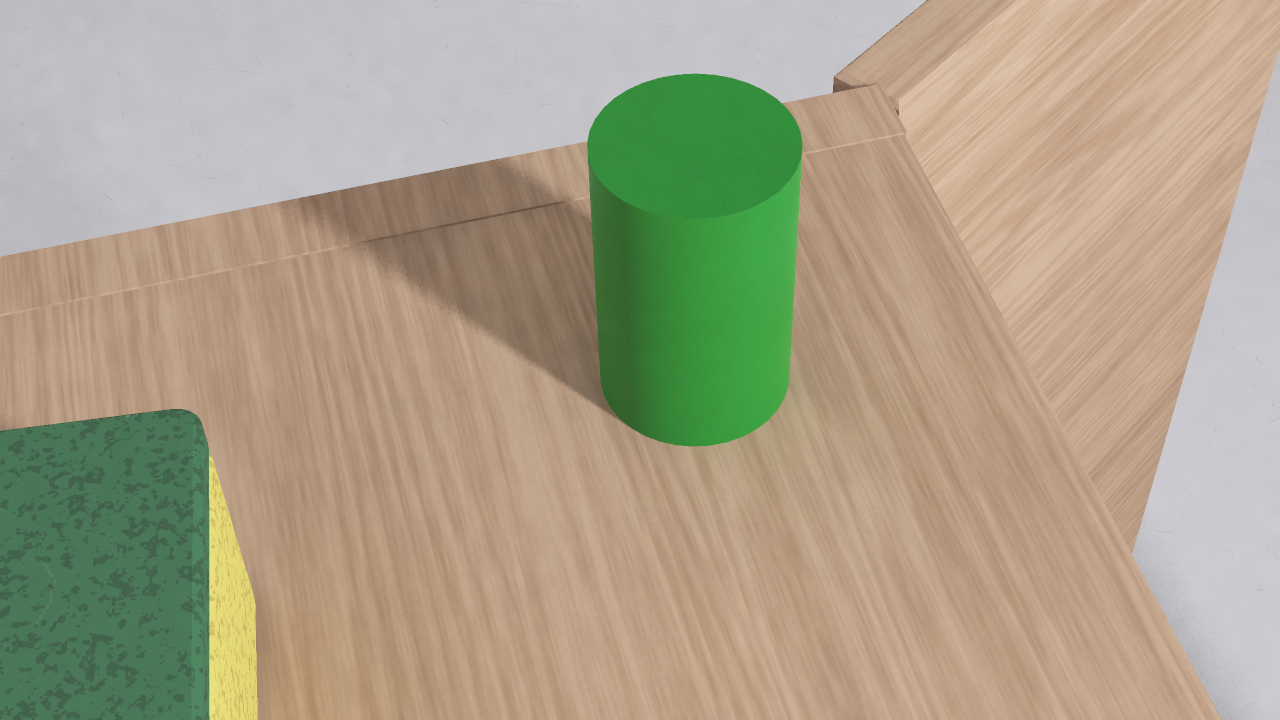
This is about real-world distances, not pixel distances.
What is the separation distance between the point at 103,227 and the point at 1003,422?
188.7 centimetres

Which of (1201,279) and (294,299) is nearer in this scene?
(294,299)

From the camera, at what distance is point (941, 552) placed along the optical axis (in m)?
0.264

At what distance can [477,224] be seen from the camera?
0.309 metres

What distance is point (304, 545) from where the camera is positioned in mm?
267

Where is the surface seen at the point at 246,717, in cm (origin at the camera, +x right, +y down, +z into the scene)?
(-4.9, 4.4, 23.6)

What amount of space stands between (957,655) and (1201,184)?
0.895 feet

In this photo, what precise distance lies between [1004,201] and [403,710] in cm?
19.0

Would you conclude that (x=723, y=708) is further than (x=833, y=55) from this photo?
No

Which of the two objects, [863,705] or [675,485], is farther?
[675,485]

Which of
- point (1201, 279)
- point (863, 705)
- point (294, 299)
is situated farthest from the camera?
point (1201, 279)

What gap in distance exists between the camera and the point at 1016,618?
10.09 inches

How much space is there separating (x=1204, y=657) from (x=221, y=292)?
1500 mm

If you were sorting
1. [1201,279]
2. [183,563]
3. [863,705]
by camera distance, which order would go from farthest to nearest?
[1201,279] > [863,705] > [183,563]

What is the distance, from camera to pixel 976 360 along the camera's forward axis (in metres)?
0.287

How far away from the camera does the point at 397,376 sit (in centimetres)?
28.7

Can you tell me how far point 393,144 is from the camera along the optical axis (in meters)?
2.130

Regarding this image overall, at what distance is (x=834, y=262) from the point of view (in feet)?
0.988

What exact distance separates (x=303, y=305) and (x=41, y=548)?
86 millimetres

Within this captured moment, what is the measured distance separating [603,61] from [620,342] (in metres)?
1.980

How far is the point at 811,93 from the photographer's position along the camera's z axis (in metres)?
2.172

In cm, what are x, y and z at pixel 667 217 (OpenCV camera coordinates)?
(0.4, -1.8, 24.3)

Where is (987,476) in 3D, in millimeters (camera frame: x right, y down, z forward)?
(50, 17, 272)
